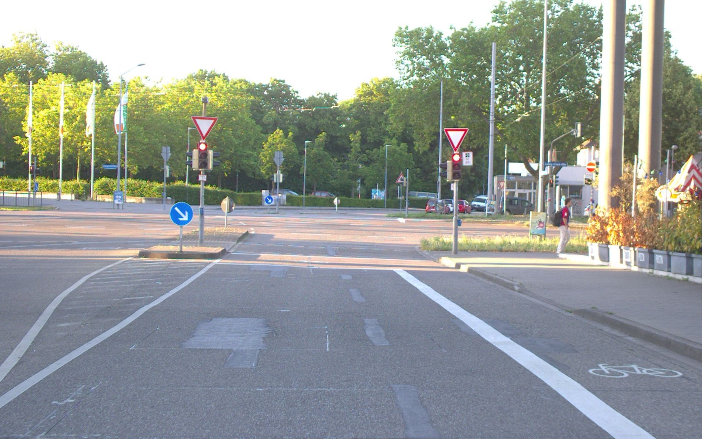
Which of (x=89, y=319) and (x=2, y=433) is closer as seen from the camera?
(x=2, y=433)

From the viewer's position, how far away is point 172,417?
28.3 ft

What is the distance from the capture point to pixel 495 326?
50.3 ft

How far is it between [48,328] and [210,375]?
15.0 feet

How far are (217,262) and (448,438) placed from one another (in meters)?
21.2

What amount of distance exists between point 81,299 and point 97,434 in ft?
35.7

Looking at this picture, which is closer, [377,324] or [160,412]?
[160,412]

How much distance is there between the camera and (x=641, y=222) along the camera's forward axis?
93.8ft

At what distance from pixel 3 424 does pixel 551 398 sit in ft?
13.5

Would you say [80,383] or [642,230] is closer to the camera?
[80,383]

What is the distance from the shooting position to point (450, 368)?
11.3 meters

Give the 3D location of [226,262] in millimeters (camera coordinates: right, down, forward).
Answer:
(-2837, 1092, 28973)

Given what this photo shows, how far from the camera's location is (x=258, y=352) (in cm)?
1241

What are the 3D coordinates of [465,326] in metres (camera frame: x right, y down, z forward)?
(1.44, 1.36, 15.39)

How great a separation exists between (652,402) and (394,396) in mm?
1957

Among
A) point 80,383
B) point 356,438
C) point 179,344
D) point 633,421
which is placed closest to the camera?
point 356,438

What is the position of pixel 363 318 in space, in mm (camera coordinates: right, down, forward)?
(201, 1337, 16384)

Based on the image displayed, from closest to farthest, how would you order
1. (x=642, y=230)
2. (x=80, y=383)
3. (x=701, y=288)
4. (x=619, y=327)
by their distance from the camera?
(x=80, y=383)
(x=619, y=327)
(x=701, y=288)
(x=642, y=230)

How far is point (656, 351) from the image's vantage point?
1296cm

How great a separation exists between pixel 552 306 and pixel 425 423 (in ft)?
34.1

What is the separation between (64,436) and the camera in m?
7.97

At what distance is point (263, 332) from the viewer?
14577mm

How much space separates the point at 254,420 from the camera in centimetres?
862
